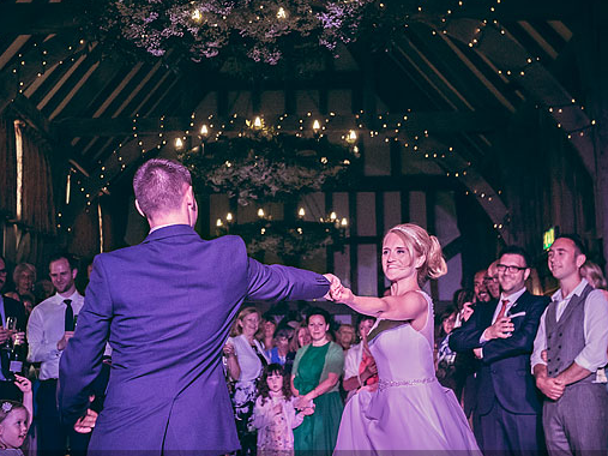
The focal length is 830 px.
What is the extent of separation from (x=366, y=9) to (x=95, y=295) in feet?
16.4

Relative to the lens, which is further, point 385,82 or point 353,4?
point 385,82

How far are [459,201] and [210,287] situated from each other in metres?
15.1

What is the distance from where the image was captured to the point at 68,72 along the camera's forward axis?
11979 millimetres

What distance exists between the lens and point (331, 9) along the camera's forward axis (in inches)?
248

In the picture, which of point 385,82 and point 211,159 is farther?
point 385,82

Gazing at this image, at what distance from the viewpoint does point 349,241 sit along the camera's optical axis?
16666mm

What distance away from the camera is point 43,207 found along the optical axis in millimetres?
12362

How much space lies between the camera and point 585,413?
4418mm

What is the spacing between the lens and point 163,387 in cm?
215

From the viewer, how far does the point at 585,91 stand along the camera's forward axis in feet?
28.6

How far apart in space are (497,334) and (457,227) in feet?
40.4

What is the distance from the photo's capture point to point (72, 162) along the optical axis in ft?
46.1

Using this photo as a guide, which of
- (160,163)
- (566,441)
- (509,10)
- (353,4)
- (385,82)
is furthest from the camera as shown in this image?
(385,82)

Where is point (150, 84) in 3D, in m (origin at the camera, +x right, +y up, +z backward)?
(-2.72, 2.54, -14.56)

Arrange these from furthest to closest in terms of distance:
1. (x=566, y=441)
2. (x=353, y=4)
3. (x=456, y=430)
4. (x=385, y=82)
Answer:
(x=385, y=82), (x=353, y=4), (x=566, y=441), (x=456, y=430)

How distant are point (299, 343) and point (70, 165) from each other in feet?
23.1

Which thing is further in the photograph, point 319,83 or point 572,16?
point 319,83

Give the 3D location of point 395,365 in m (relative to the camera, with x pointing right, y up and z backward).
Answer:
(0.37, -0.55, -3.34)

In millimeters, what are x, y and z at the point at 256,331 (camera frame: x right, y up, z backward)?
(-402, -868, -6900)

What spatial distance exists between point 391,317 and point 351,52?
14039 mm

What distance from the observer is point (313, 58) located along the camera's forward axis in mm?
7263

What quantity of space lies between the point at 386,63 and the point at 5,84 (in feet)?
29.6
